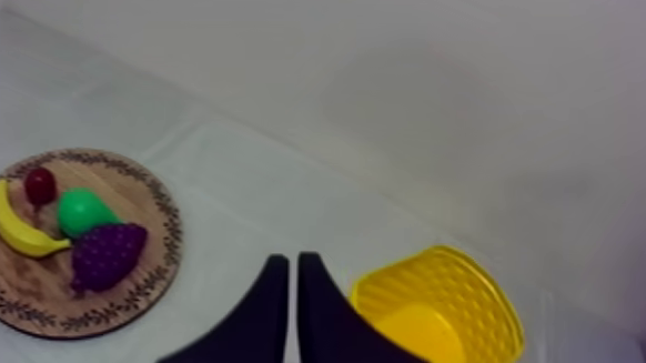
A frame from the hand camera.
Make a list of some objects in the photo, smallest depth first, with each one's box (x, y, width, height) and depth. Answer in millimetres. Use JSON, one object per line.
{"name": "purple toy grapes", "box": [71, 223, 77, 70], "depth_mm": 434}
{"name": "green toy pear", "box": [58, 188, 63, 51], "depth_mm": 457}
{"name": "red toy cherry", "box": [24, 168, 33, 41], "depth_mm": 480}

